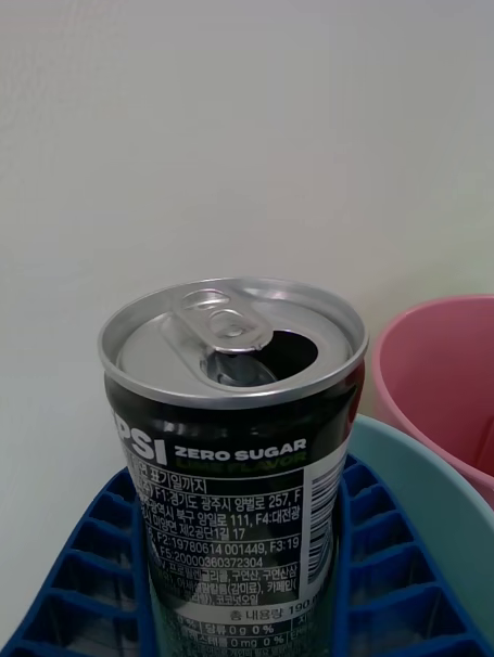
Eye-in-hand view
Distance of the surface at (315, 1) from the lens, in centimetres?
23
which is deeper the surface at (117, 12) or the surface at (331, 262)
surface at (331, 262)
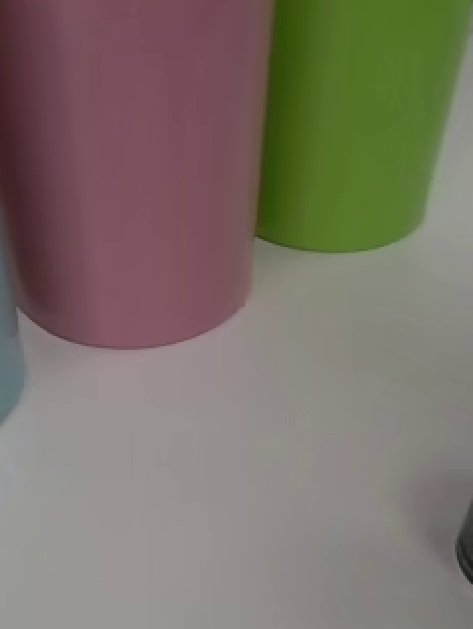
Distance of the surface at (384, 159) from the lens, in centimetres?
50
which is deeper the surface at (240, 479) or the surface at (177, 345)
surface at (177, 345)
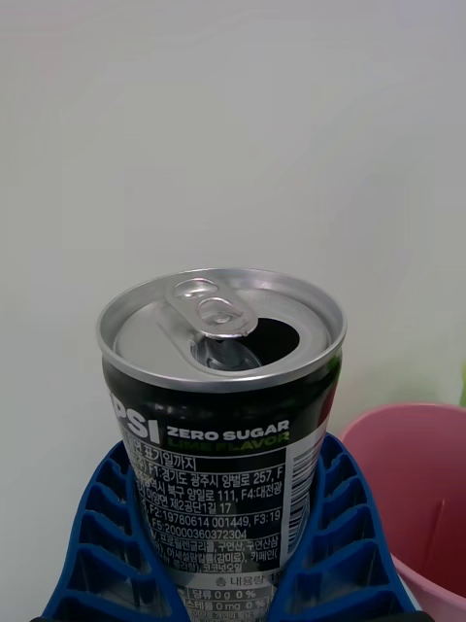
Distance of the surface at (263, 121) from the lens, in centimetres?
26
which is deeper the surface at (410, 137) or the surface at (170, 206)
surface at (410, 137)
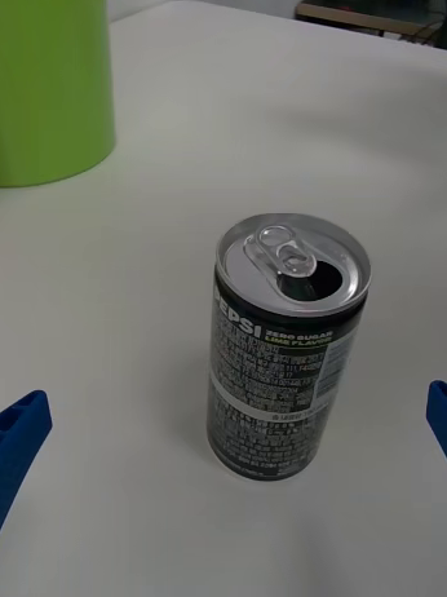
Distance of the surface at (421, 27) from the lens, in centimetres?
123
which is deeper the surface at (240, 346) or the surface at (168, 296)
surface at (168, 296)
